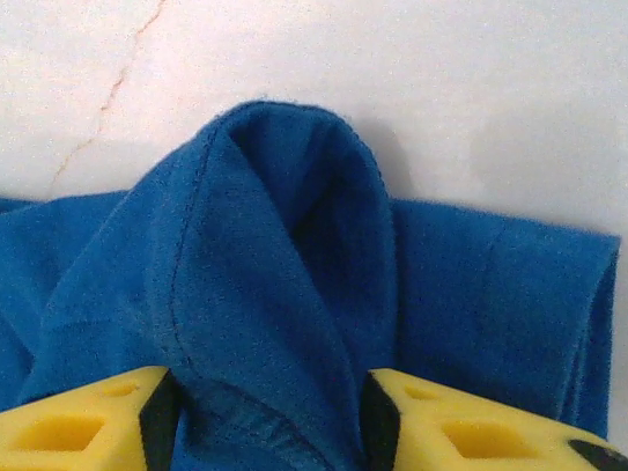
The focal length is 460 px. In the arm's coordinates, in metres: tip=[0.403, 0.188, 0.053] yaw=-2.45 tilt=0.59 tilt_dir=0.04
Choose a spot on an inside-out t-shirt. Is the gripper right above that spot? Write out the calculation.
Inside-out t-shirt: pixel (278, 273)
Spot straight below the gripper: (270, 389)
Offset right in the picture: about 0.003 m
Offset up in the picture: about 0.026 m
Picture right, in the arm's axes = (cos(yaw), sin(yaw)) = (cos(-2.45), sin(-2.45)) = (-0.770, -0.638)
Picture up, in the arm's axes = (-sin(yaw), cos(yaw)) = (0.638, -0.770)
Move = offset right * picture right + offset up * picture up = 0.003 * (-0.770, -0.638) + 0.026 * (0.638, -0.770) = (0.014, -0.022) m
Goal = tip + move = (0.403, 0.188) + (0.014, -0.022) = (0.417, 0.166) m
Length of the move = sqrt(0.014^2 + (-0.022)^2) = 0.026 m
Lined up (within 0.02 m)? 0.026 >= 0.02, so no
